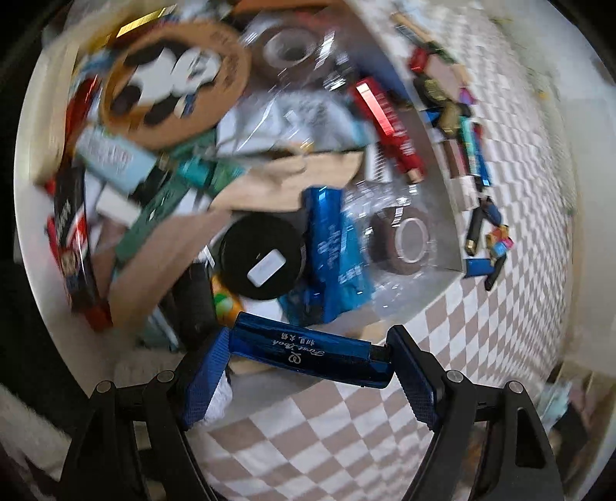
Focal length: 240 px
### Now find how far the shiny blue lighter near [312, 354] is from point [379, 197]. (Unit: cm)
about 11 cm

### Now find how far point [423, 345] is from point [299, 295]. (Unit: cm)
about 17 cm

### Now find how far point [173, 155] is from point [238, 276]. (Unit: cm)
about 8 cm

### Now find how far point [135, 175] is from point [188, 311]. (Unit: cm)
about 8 cm

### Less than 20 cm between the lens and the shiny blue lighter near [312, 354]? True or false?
true

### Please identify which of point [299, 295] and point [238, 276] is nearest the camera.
point [238, 276]

